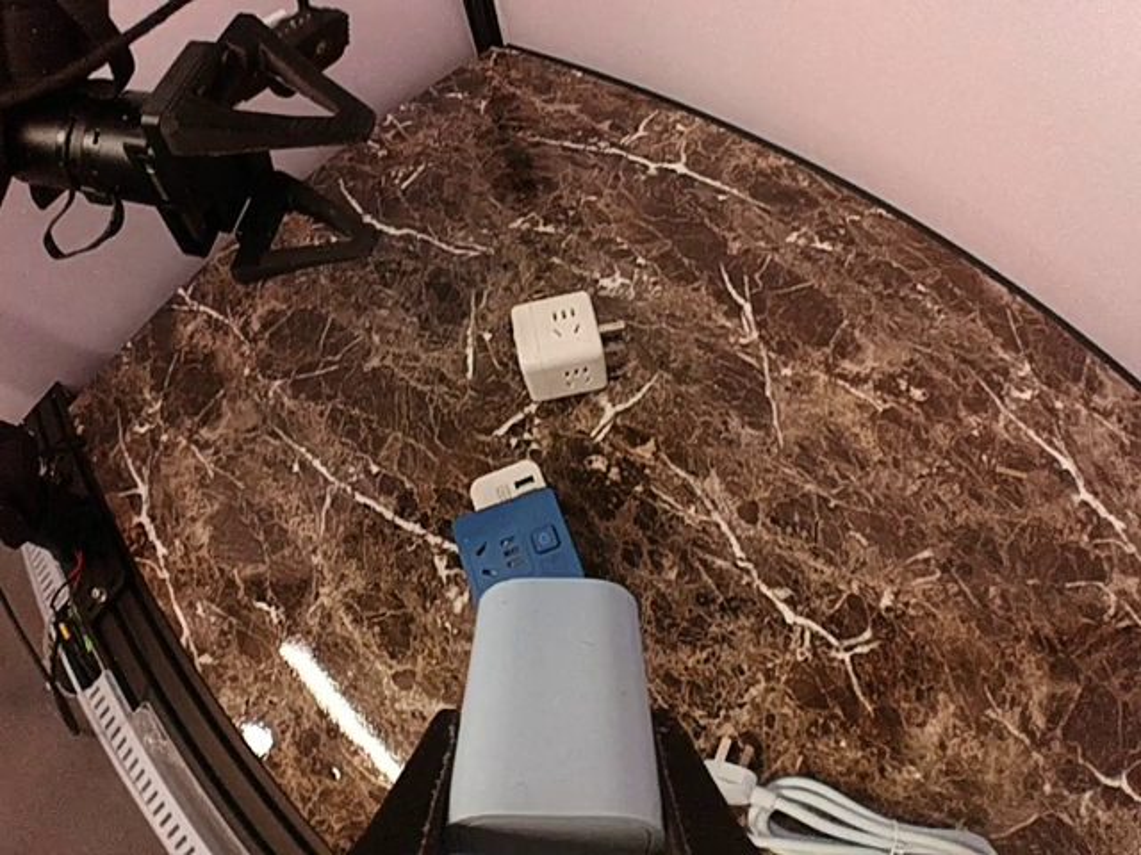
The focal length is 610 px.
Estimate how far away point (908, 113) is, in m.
0.432
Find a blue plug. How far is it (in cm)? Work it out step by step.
Position in the image: (517, 538)
Endpoints: (464, 565), (568, 530)
Size in the image = √((568 - 464)² + (565 - 530)²) = 110 px
Physical size ≈ 5.7 cm
Depth = focal length × physical size / size in the image = 610 × 5.7 / 110 = 31.6 cm
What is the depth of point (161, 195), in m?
0.222
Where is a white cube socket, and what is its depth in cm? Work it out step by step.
Position in the image: (560, 355)
Endpoints: (549, 298), (569, 393)
Size in the image = √((569 - 549)² + (393 - 298)²) = 97 px
Physical size ≈ 7.0 cm
Depth = focal length × physical size / size in the image = 610 × 7.0 / 97 = 44.0 cm
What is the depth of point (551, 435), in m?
0.444
